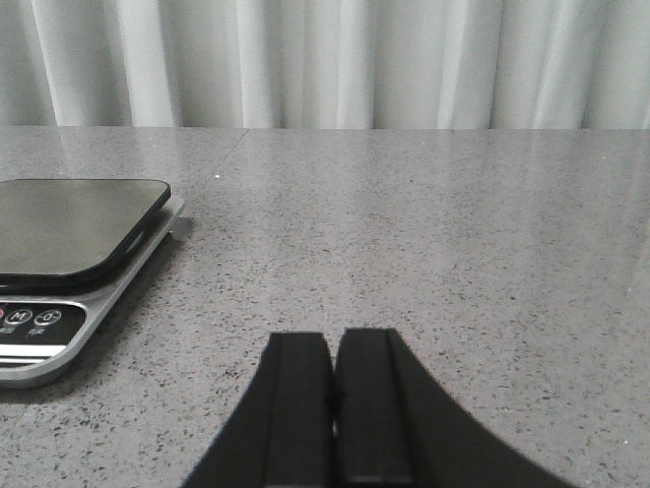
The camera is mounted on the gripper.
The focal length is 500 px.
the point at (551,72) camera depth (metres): 0.663
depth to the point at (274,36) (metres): 0.666
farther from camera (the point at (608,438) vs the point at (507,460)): point at (608,438)
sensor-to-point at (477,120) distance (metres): 0.699
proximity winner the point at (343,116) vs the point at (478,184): point at (478,184)
